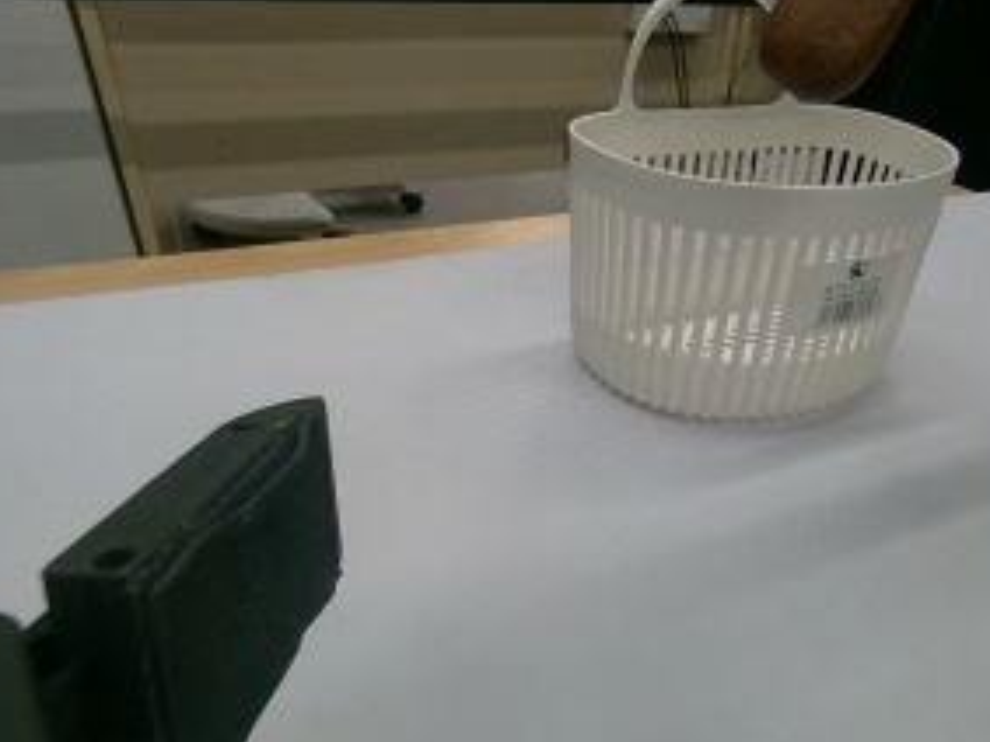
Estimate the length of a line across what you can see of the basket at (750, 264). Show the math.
Physical size ≈ 15.5 cm
Edges: (580, 116), (898, 325)
Apparent size = √((898 − 580)² + (325 − 116)²) = 381 px
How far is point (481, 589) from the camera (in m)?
0.228
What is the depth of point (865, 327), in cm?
29.9
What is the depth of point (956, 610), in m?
0.230
